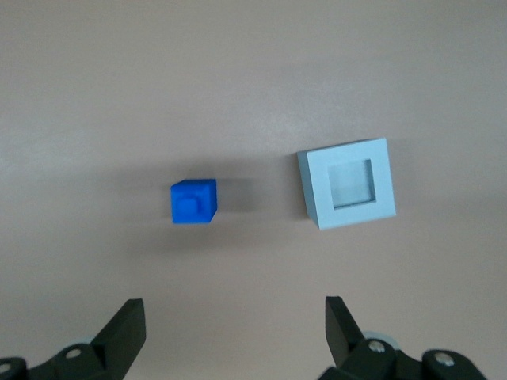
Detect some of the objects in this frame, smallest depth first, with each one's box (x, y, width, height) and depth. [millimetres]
blue cube: [170, 179, 48, 45], 337 mm
light blue square box: [297, 139, 99, 91], 353 mm

